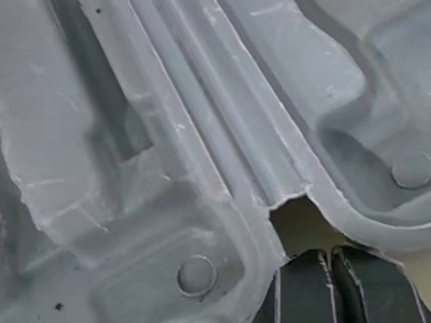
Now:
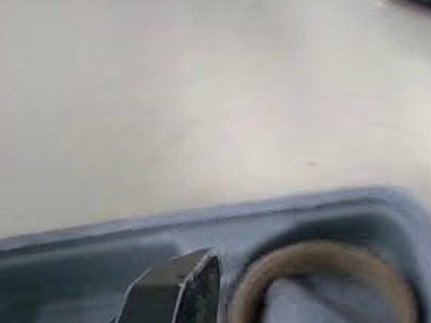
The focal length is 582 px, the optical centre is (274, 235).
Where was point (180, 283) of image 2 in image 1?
on the gripper
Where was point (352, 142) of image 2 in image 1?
out of view
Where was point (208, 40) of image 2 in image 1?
out of view
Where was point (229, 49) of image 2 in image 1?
out of view
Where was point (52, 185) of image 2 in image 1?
out of view
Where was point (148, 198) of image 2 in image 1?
out of view
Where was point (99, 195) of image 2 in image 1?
out of view
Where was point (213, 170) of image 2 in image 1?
out of view
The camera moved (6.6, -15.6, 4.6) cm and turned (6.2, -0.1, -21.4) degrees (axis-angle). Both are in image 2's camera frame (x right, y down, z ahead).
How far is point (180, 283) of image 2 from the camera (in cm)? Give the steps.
Same point in image 1: it moves with the camera, so can't triangulate
Estimated depth ≈ 8.1 cm
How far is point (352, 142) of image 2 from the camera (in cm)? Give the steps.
Same point in image 1: out of view, so can't triangulate
Estimated depth ≈ 16.8 cm
